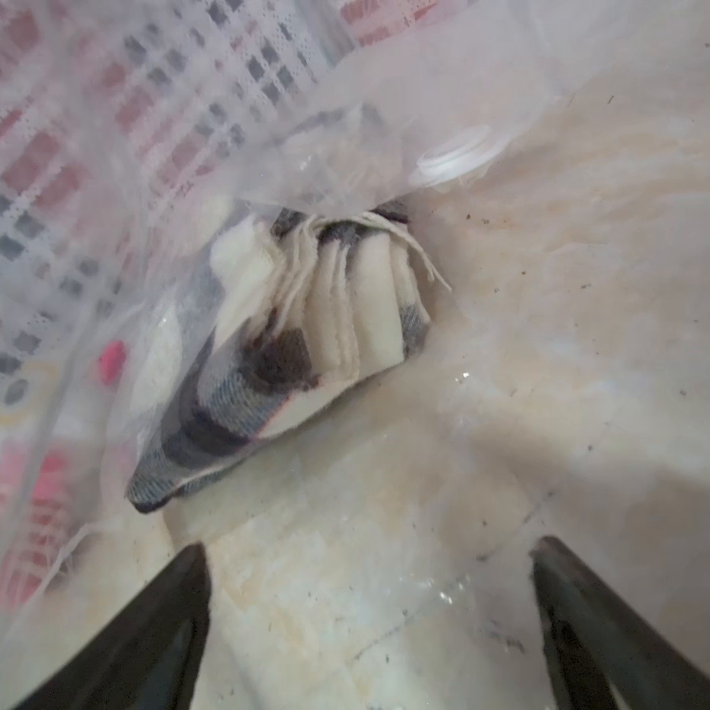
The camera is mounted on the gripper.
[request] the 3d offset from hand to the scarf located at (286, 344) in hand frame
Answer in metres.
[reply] left 0.036 / up 0.012 / forward 0.093
